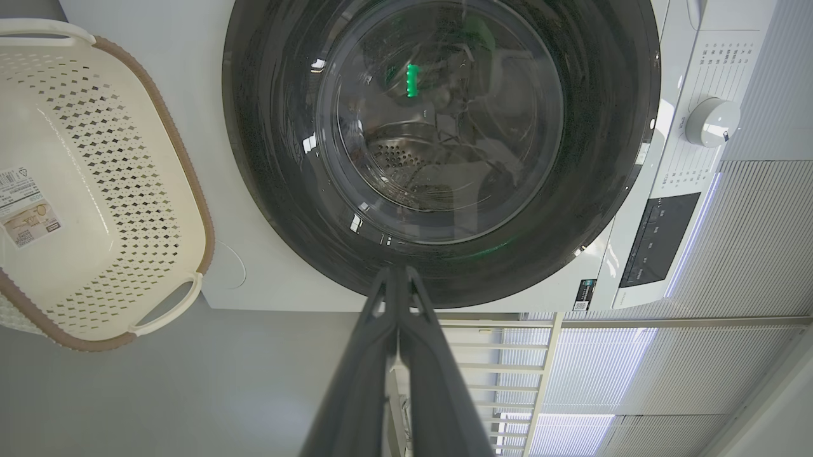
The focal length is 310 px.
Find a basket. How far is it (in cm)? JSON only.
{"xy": [89, 185], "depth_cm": 36.9}
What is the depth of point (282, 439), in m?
0.81
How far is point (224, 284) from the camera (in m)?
0.51
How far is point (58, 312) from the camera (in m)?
0.31
